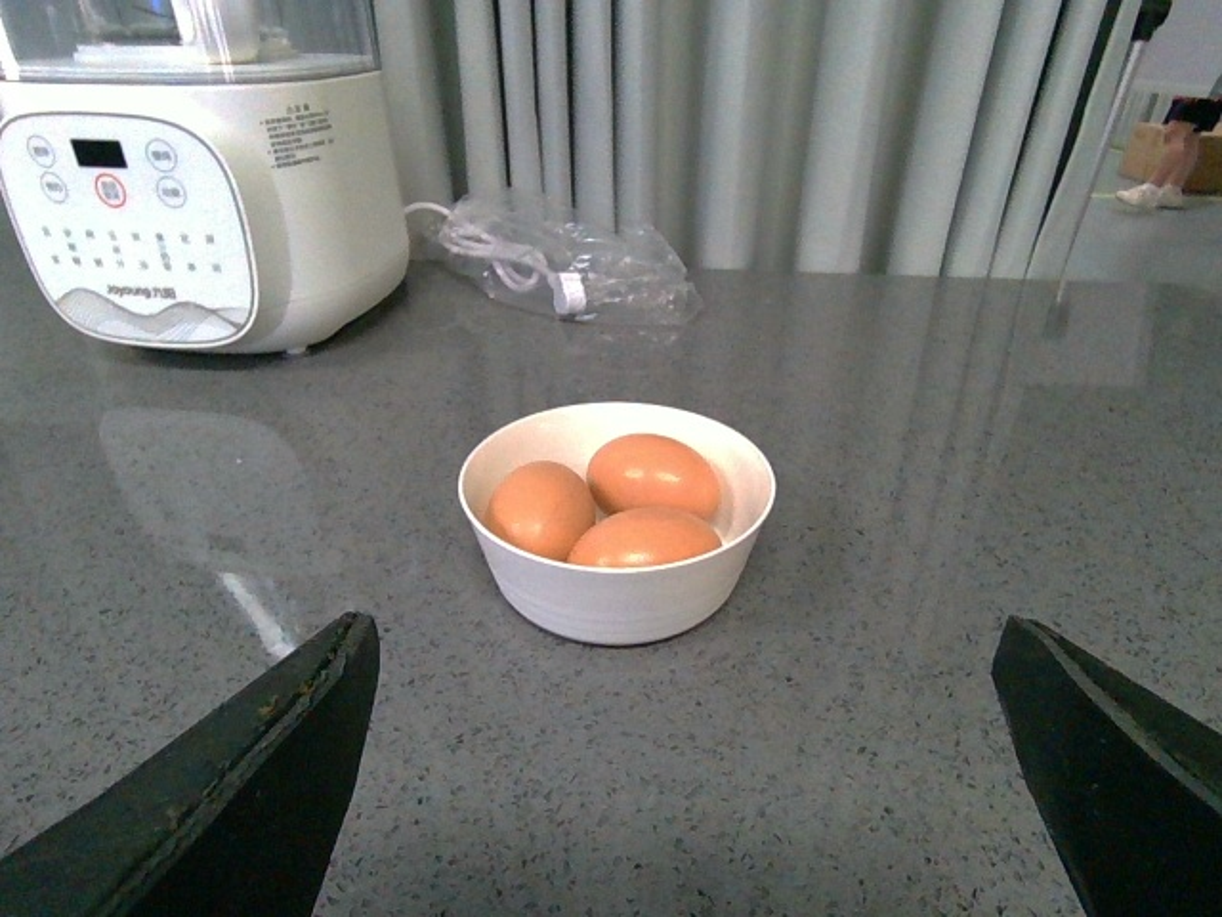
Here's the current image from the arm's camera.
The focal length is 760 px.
Operator: Checking: how far is the egg @ (646,535) from my camera right now?
(A) 5 centimeters
(B) 26 centimeters
(C) 2 centimeters
(D) 12 centimeters
Robot: B
Operator: Next: overall length of the egg @ (646,535).
(A) 5 centimeters
(B) 2 centimeters
Robot: A
